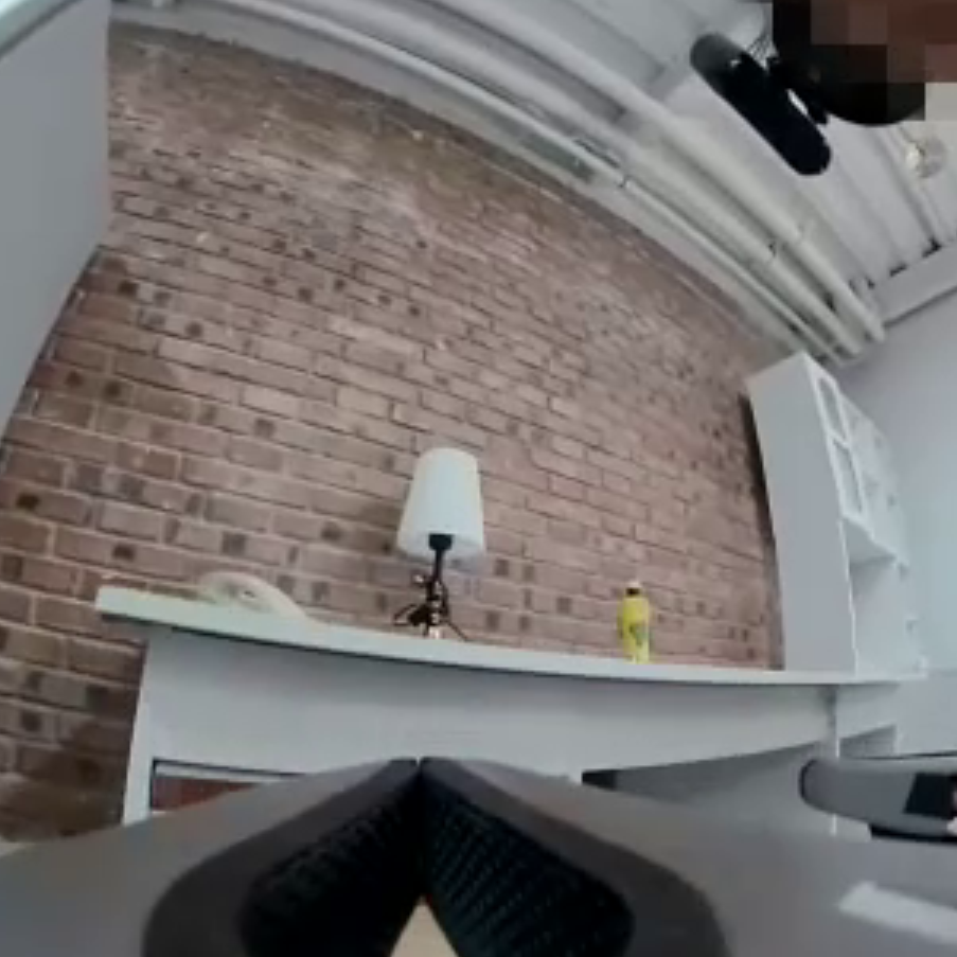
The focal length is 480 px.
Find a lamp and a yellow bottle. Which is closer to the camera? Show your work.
Lamp: at (443, 513), depth ≈ 80.1 cm
Yellow bottle: at (634, 618), depth ≈ 94.7 cm
Comparison: 80.1 < 94.7
Closer: lamp
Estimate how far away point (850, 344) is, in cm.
214.3
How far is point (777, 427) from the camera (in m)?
1.584
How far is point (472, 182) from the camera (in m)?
1.358
